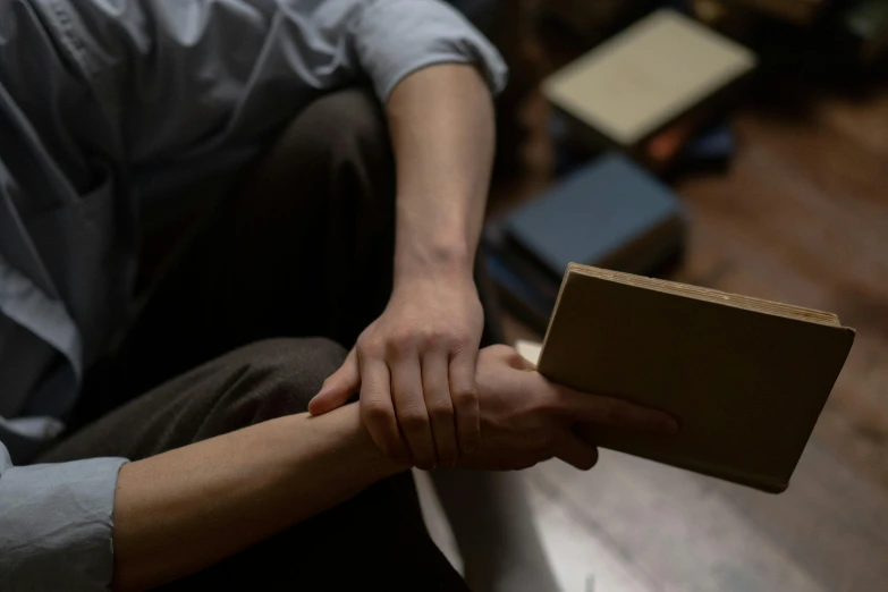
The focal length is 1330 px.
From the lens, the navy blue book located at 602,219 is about 1156 millimeters away.
